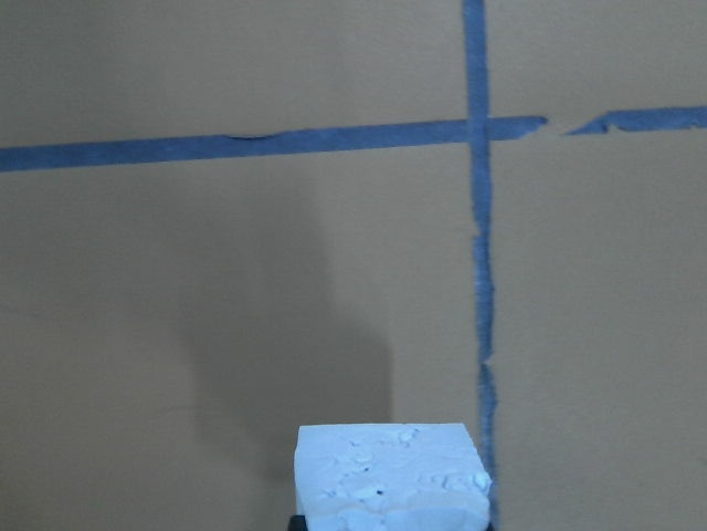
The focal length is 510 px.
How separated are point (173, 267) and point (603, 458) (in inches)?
8.91

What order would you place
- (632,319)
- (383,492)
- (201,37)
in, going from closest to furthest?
(383,492), (201,37), (632,319)

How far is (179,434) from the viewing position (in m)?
0.239

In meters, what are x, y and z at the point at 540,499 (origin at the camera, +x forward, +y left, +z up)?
(0.253, -0.092, -0.114)

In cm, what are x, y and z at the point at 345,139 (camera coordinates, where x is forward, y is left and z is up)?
(23.1, 0.4, 5.8)

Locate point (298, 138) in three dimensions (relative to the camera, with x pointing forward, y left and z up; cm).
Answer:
(23.0, 2.5, 5.8)

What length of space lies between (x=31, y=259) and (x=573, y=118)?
253 mm

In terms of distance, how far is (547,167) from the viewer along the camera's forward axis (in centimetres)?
23.8

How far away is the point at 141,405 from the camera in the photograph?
0.776 feet

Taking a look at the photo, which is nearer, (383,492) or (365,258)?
(383,492)

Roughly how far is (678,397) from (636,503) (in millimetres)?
57

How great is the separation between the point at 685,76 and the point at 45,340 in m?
0.318

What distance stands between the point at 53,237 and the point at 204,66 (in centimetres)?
10.1

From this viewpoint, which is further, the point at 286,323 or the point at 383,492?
the point at 286,323

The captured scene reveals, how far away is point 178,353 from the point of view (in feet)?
0.773

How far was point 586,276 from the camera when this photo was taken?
9.61 inches

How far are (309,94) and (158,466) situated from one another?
0.605ft

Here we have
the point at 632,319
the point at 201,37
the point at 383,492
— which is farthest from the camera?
the point at 632,319

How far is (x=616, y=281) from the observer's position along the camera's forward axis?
245mm

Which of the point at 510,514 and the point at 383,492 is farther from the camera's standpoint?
the point at 510,514

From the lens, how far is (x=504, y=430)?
0.816ft

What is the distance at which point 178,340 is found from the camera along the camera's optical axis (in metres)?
0.235

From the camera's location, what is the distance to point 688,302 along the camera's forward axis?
249 millimetres
